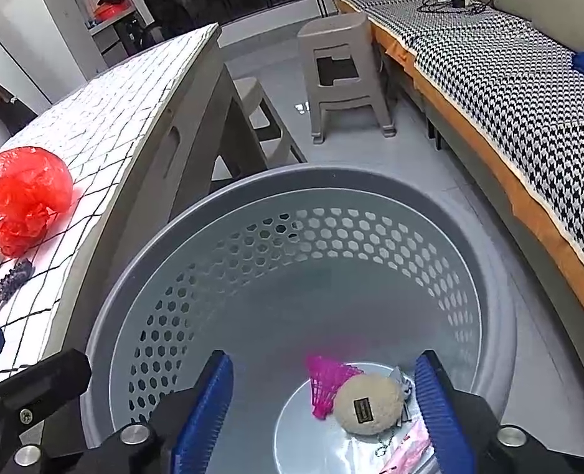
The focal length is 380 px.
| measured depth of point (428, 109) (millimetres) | 1251 |
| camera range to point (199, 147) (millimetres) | 586 |
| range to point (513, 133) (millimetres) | 659 |
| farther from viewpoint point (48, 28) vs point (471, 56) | point (48, 28) |
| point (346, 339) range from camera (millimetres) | 391 |
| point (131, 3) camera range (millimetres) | 2871 |
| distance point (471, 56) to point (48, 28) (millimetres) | 2328 |
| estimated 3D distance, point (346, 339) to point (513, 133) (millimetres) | 569 |
